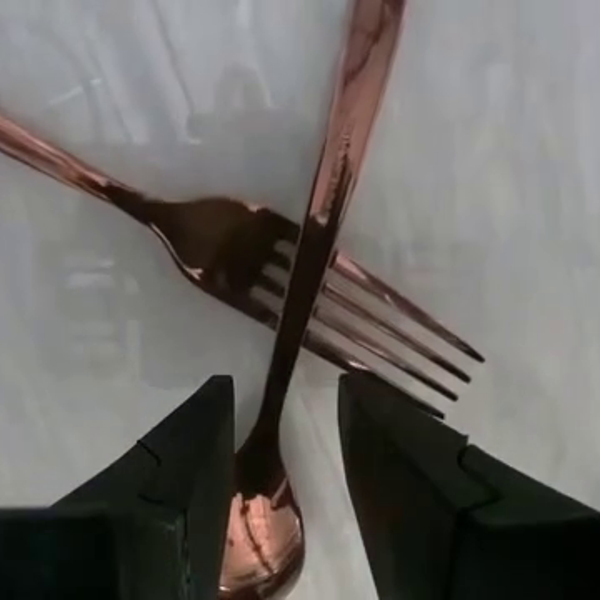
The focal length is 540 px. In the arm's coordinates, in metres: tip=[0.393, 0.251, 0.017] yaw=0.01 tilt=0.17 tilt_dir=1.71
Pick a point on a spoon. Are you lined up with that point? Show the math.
Spoon: at (297, 300)
Where the gripper would land: (294, 377)
Gap right in the picture ≈ 0.000 m
Gap up in the picture ≈ 0.018 m
Picture right, in the arm's axes = (cos(yaw), sin(yaw)) = (cos(0.01), sin(0.01)) = (1.000, 0.010)
Picture up, in the arm's axes = (-sin(yaw), cos(yaw)) = (-0.010, 1.000)
Move = gap right × picture right + gap up × picture up = 0.000 × (1.000, 0.010) + 0.018 × (-0.010, 1.000) = (0.000, 0.018) m
Goal = tip + move = (0.393, 0.251) + (0.000, 0.018) = (0.393, 0.269) m
Distance to move = √(0.000² + 0.018²) = 0.018 m
Lined up (within 0.02 m)? 0.018 < 0.02, so yes
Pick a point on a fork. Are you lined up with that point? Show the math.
Fork: at (212, 235)
Where the gripper would land: (294, 377)
Gap right in the picture ≈ -0.018 m
Gap up in the picture ≈ 0.032 m
Picture right, in the arm's axes = (cos(yaw), sin(yaw)) = (cos(0.01), sin(0.01)) = (1.000, 0.010)
Picture up, in the arm's axes = (-sin(yaw), cos(yaw)) = (-0.010, 1.000)
Move = gap right × picture right + gap up × picture up = -0.018 × (1.000, 0.010) + 0.032 × (-0.010, 1.000) = (-0.018, 0.032) m
Goal = tip + move = (0.393, 0.251) + (-0.018, 0.032) = (0.375, 0.283) m
Distance to move = √((-0.018)² + 0.032²) = 0.037 m
Lined up (within 0.02 m)? 0.037 ≥ 0.02, so no
